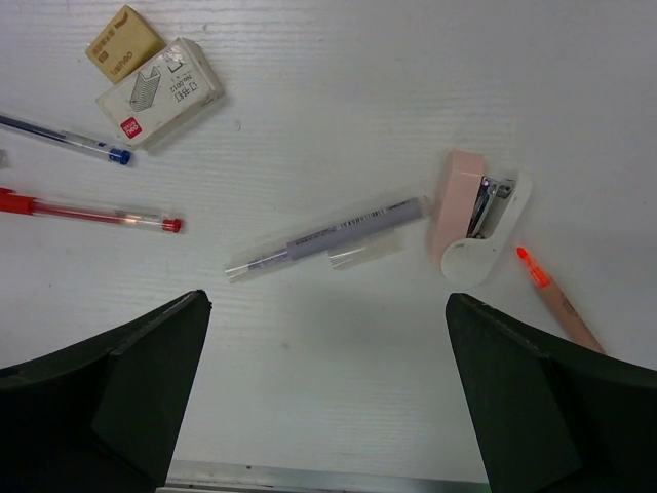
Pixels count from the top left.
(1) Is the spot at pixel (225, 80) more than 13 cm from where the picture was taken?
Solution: yes
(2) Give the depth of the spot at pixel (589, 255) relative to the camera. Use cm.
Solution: 22.4 cm
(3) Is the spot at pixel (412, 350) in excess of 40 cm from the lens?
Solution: no
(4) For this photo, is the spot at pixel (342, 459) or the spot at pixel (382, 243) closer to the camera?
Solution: the spot at pixel (382, 243)
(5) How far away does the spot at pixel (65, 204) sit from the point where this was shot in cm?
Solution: 22.9 cm
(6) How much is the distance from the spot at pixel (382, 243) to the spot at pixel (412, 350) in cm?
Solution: 6.9 cm
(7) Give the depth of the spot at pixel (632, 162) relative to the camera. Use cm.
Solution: 21.1 cm
